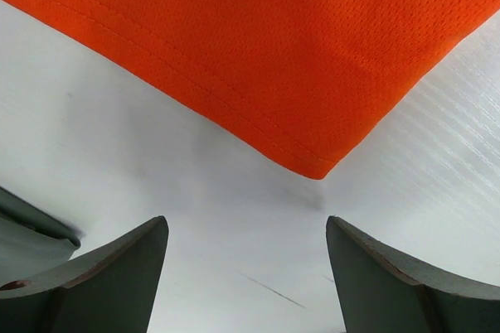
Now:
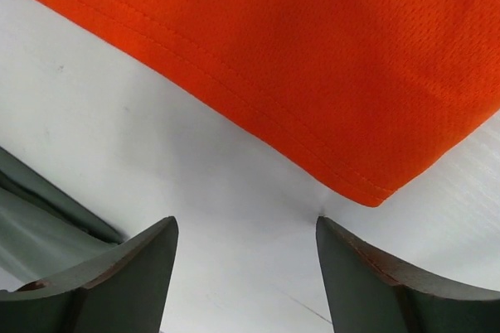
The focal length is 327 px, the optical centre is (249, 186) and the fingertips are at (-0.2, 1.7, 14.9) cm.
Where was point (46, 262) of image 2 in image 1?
out of view
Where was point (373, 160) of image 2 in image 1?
[315, 133]
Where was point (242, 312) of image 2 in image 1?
[202, 299]
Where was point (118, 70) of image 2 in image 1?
[57, 53]
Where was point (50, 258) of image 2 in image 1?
out of view
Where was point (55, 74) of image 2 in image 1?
out of view
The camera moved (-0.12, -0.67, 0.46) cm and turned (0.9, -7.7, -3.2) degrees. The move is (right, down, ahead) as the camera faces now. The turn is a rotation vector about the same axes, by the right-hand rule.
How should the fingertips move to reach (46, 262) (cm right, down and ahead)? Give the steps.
In image 1: out of view, so can't triangulate
Estimated depth ≈ 22.7 cm
Right of the camera ≈ -14.3 cm
Down from the camera ≈ 5.3 cm
Offset = (right, down, depth) - fingertips = (-14.3, 5.3, 22.7) - (-0.2, 1.7, 14.9) = (-14.1, 3.6, 7.8) cm
Between the fingers? no
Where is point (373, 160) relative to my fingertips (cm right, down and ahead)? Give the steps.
In image 1: (315, 133)
Lens distortion: small
With the camera's turn undone = (315, 133) rotated by (-0.9, 7.7, 3.2) degrees = (365, 142)
Parallax in y = 142 - 160 = -18 px
Pixels from centre = 142 - 186 = -44 px
Depth = (focal length × move down - pixels from centre × move ahead) / parallax = (327 × (-0.67) - (-44) × 0.46) / (-18) = (-219.09 - (-20.24)) / (-18) = -198.85 / (-18) = 11.0 cm
Right of the camera = (x - centre x) × depth / focal length = (373 - 249) × 11.0 / 327 = 4.2 cm
Down from the camera = (y - centre y) × depth / focal length = (160 - 186) × 11.0 / 327 = -0.9 cm
Offset = (right, down, depth) - fingertips = (4.2, -0.9, 11.0) - (-0.2, 1.7, 14.9) = (4.4, -2.6, -3.9) cm
Between the fingers? no
